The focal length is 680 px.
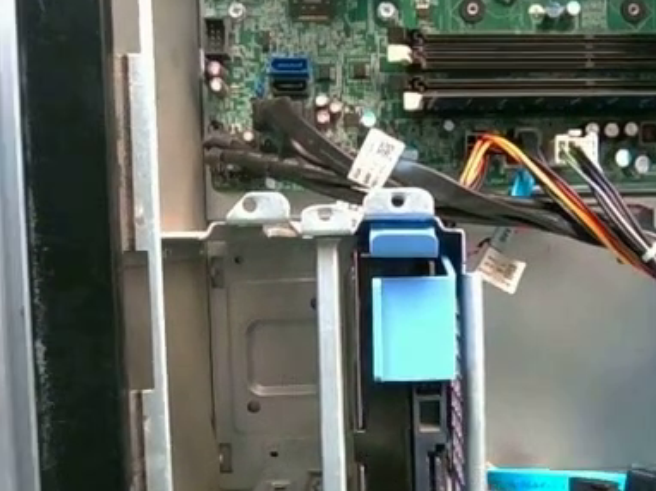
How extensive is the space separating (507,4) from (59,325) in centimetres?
24.1

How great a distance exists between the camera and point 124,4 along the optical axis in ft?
0.522

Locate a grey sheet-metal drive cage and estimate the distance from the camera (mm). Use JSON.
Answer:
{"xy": [275, 419], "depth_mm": 325}

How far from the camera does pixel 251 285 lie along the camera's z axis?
32.6 centimetres

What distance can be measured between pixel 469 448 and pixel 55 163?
0.400 feet

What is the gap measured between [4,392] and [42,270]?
0.214 m

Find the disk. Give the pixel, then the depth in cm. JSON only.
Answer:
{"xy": [411, 436], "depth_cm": 17.3}

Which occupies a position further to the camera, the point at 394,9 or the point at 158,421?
the point at 394,9

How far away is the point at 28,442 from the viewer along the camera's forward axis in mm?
338

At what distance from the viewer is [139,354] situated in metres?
0.159

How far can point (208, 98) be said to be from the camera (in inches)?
12.20

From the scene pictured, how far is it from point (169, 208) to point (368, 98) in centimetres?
10.5

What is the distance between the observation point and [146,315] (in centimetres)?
16.0

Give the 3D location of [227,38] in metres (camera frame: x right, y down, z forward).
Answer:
(-0.042, -0.089, 0.302)

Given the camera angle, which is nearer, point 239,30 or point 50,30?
point 50,30

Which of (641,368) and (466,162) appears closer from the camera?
(466,162)

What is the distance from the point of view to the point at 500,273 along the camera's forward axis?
10.54 inches

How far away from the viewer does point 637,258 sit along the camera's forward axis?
249mm

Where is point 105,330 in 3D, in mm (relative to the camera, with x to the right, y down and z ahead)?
(-48, 19, 154)
